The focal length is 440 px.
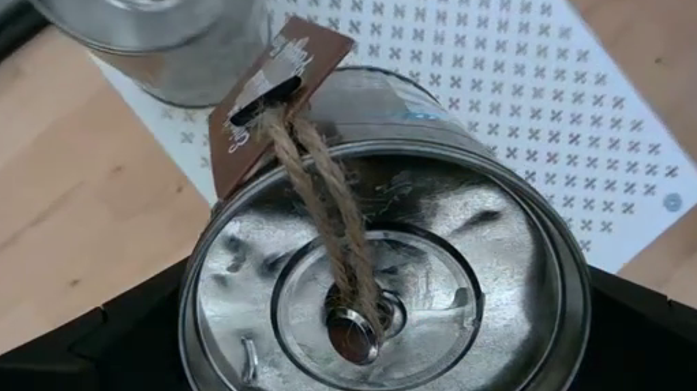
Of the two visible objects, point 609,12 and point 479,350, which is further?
point 609,12

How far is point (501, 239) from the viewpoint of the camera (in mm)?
76

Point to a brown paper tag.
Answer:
(277, 86)

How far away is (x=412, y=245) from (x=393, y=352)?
0.065 ft

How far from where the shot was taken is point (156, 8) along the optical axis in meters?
0.13

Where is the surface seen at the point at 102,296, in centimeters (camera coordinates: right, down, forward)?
(-19.5, 8.0, 33.9)

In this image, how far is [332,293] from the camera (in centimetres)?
7.4

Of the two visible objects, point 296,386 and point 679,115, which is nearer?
point 296,386

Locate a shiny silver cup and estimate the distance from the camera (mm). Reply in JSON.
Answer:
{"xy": [386, 305], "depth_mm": 74}

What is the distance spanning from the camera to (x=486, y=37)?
0.23m

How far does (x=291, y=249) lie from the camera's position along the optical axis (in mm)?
74

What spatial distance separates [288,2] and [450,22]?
0.08 m

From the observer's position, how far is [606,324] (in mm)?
79

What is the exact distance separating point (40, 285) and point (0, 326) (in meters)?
0.04

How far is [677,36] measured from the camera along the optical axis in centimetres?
39.4

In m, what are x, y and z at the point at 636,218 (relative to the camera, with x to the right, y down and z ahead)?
(0.151, 0.012, 0.241)

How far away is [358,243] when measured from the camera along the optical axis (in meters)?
0.07

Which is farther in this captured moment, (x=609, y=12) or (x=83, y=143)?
(x=609, y=12)

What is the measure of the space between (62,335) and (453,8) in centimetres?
22.5
